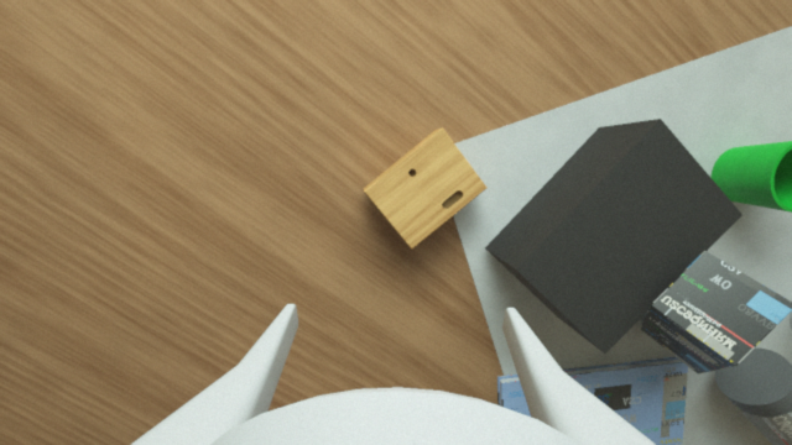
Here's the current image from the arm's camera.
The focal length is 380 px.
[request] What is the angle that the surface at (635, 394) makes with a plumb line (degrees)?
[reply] 90
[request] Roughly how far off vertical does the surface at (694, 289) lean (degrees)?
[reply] 44
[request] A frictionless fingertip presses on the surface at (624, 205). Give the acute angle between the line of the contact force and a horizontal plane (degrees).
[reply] 90
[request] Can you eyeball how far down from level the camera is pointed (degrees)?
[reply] 79
